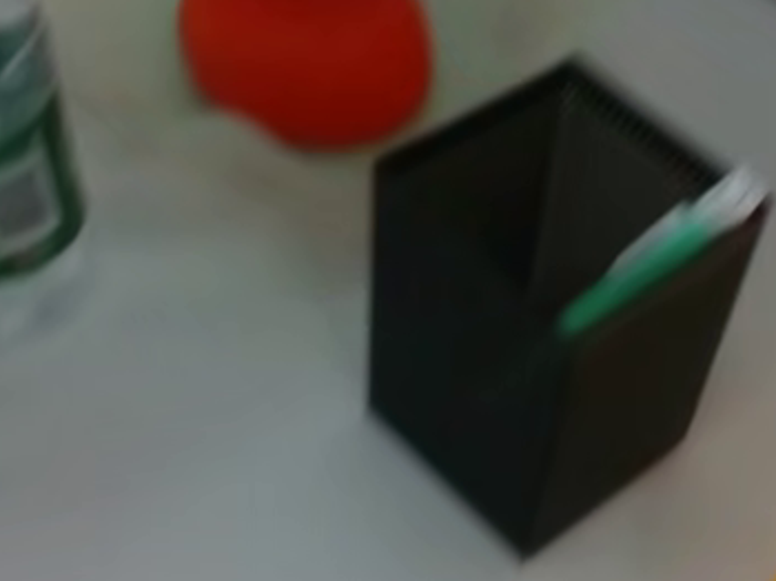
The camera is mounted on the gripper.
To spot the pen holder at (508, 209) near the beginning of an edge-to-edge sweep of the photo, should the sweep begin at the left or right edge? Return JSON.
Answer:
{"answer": "right"}
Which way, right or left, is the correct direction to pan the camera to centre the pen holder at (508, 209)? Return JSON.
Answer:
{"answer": "right"}
